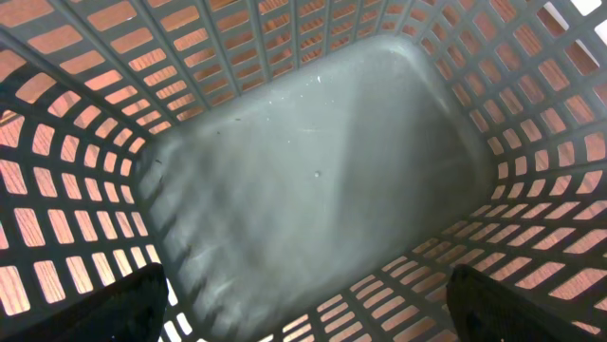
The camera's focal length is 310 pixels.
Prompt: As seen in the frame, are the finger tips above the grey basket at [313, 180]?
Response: No.

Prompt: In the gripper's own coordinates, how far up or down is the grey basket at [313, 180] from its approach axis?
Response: The gripper should go 8.4 cm down.

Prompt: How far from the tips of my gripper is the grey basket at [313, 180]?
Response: Something like 24.0 cm.

